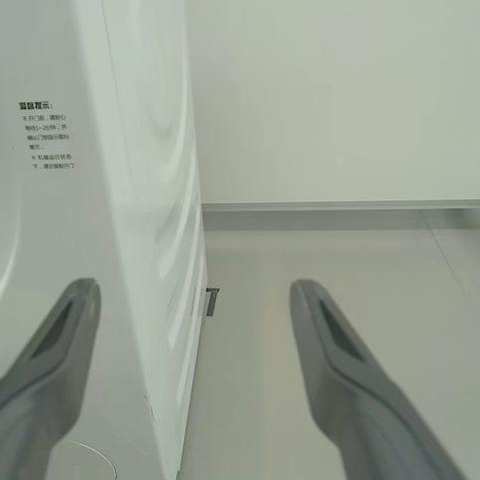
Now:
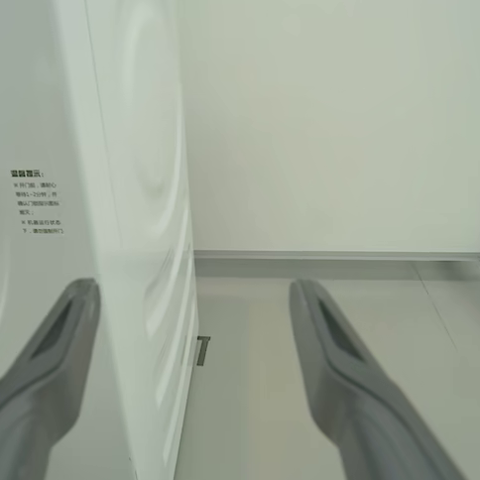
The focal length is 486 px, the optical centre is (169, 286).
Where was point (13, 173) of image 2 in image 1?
[21, 105]
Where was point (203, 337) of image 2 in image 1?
[212, 289]
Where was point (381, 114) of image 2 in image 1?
[391, 56]
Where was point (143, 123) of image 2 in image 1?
[149, 61]
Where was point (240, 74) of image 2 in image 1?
[245, 17]
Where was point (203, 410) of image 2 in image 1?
[213, 358]
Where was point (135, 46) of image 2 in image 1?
out of view
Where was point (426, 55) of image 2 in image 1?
out of view
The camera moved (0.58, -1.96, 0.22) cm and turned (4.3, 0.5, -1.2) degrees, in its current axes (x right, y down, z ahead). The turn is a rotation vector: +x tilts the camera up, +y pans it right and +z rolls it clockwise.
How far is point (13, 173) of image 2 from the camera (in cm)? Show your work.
Match in image 1: (21, 105)
Lens distortion: small
Corrected for the turn = (21, 105) rotated by (-4.3, -0.5, 1.2) degrees = (23, 142)
Shift in y = 142 − 173 = -31 px
Pixels from centre = 142 − 286 = -144 px
Depth = (focal length × move down − pixels from centre × move ahead) / shift = (486 × (-1.96) − (-144) × 0.22) / (-31) = (-952.56 − (-31.68)) / (-31) = -920.88 / (-31) = 29.7 cm
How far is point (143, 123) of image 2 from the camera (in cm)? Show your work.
Match in image 1: (149, 61)
Lens distortion: small
Corrected for the turn = (149, 61) rotated by (-4.3, -0.5, 1.2) degrees = (150, 103)
Shift in y = 103 − 123 = -20 px
Pixels from centre = 103 − 286 = -183 px
Depth = (focal length × move down − pixels from centre × move ahead) / shift = (486 × (-1.96) − (-183) × 0.22) / (-20) = (-952.56 − (-40.26)) / (-20) = -912.3 / (-20) = 45.6 cm
